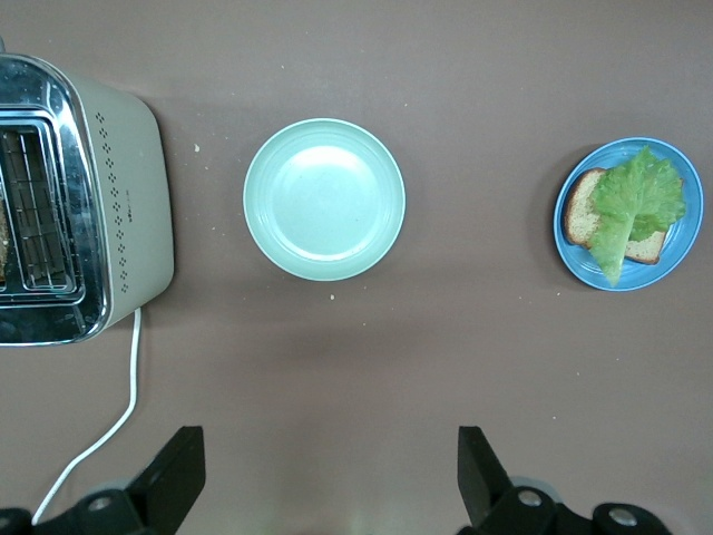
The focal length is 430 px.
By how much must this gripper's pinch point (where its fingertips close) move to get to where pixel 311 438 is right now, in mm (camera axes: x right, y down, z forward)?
(-61, 181, 465)

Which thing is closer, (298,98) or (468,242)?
(298,98)

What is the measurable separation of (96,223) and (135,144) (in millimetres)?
116

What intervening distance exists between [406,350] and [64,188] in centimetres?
43.7

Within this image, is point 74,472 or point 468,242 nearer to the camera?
point 468,242

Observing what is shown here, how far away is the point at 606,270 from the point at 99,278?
0.581 metres

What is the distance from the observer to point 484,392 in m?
0.626

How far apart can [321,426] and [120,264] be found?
361 millimetres

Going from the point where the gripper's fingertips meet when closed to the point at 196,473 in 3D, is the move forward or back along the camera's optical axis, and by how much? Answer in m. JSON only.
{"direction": "back", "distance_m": 0.020}

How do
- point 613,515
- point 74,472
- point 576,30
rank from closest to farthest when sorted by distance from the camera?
point 613,515
point 576,30
point 74,472

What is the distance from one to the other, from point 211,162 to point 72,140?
0.192m

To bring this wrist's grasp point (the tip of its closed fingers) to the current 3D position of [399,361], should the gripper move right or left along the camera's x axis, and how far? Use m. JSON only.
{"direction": "right", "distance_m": 0.066}

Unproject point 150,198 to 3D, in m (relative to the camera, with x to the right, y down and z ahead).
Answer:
(-0.231, -0.081, 0.474)

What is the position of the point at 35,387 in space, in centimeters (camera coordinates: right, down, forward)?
(-44.8, 15.9, 59.0)

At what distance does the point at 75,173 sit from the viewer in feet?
1.172

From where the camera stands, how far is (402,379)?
615 mm

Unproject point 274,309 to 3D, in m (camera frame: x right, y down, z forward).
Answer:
(-0.115, 0.050, 0.583)

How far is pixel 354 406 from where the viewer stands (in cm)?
62.1

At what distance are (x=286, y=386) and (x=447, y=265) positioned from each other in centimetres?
27.9

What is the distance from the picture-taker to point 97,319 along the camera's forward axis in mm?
390

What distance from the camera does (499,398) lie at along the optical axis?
62.9 cm

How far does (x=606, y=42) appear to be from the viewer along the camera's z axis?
52.9 centimetres

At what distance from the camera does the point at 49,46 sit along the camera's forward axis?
0.499m

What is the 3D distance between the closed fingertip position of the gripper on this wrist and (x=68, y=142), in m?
0.342

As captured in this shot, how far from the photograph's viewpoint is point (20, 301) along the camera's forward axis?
1.235 ft

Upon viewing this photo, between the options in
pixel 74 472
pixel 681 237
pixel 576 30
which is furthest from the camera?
pixel 74 472

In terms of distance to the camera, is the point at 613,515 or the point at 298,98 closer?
the point at 613,515
